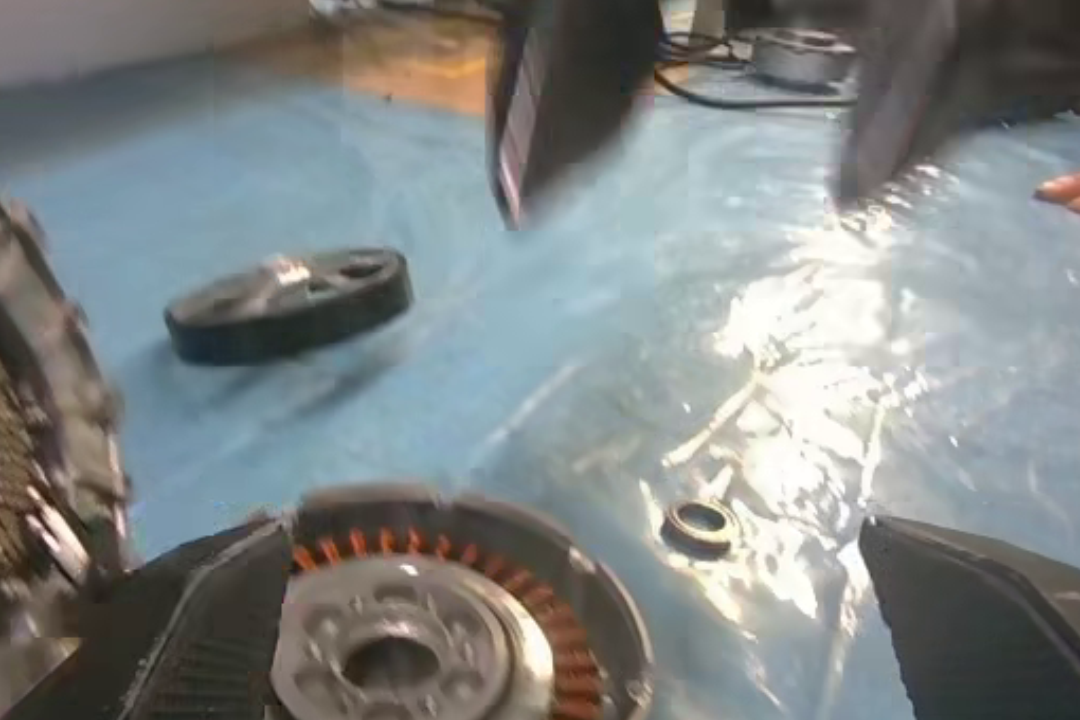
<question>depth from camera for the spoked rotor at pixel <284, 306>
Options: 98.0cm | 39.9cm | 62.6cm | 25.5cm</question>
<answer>25.5cm</answer>
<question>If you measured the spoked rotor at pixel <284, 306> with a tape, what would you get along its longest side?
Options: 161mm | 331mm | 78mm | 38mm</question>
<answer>78mm</answer>
